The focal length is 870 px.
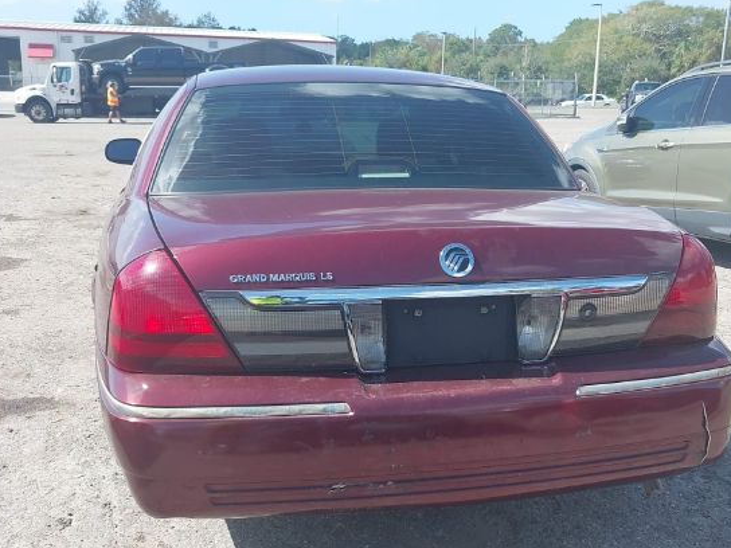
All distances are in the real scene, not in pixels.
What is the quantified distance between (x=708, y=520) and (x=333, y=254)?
75.8 inches

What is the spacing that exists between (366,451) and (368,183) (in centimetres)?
118

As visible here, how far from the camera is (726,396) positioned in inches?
108

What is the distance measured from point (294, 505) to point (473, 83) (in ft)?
8.00

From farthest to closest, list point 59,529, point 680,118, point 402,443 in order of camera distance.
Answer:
point 680,118 > point 59,529 > point 402,443

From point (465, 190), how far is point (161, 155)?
46.0 inches

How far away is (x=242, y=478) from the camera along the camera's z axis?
2.42 metres

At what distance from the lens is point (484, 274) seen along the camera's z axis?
2.52m

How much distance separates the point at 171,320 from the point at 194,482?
0.46 m

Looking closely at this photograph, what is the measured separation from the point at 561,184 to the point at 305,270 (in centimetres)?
152

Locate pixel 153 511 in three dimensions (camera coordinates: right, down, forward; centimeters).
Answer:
(-60, 68, 249)

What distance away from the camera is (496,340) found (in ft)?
8.56

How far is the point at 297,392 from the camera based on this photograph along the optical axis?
2442 mm

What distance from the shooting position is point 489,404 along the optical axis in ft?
8.10

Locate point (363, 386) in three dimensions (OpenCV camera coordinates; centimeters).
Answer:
(-1, 32, 248)

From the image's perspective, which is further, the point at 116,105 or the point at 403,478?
the point at 116,105

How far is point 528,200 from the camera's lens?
315 centimetres

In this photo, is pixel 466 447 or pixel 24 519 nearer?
pixel 466 447

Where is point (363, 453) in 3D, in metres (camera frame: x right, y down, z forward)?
(-0.01, 0.50, 2.41)

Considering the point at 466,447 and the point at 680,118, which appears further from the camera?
the point at 680,118

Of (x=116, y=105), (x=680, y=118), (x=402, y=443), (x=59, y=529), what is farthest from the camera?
(x=116, y=105)

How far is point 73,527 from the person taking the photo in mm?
3281

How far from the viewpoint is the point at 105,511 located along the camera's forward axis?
340 centimetres
